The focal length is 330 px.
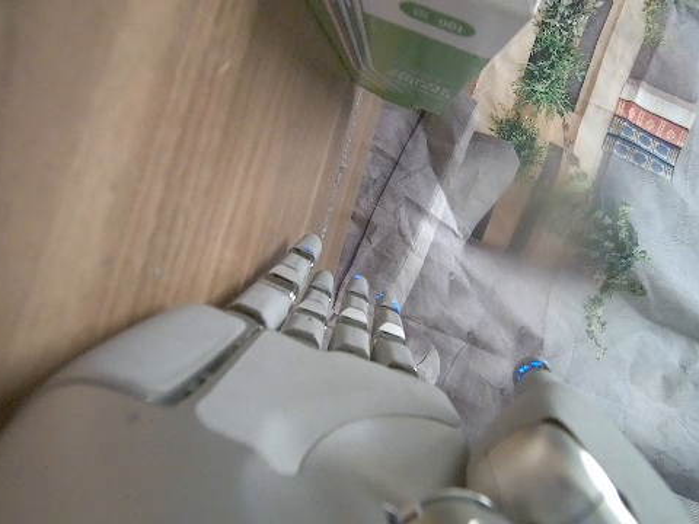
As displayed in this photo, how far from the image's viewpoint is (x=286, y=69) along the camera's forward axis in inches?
5.07

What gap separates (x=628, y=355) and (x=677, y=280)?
0.15 metres

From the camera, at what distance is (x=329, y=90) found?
0.20 meters

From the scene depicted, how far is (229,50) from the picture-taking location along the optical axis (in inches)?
3.56

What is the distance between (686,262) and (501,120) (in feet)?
1.36

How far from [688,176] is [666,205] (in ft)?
0.21

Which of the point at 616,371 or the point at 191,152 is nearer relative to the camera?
the point at 191,152

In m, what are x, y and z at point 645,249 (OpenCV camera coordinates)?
(0.523, -0.020, 0.529)

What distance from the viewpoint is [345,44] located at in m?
0.17

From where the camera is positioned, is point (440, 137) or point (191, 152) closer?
point (191, 152)

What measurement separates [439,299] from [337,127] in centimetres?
37.8

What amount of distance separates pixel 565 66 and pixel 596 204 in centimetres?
24.0

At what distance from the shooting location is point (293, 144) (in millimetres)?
160

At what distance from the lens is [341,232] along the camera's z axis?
483 mm

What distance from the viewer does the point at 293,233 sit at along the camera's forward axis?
0.20 m

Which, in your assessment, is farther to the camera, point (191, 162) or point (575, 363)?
point (575, 363)

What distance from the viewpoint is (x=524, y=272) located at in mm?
572

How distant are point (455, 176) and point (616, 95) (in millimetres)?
321

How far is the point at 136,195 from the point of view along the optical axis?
73mm

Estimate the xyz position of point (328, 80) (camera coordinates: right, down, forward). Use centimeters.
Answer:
(-1.1, -9.6, 19.2)

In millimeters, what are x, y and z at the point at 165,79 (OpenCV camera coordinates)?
(-37, -34, 72)
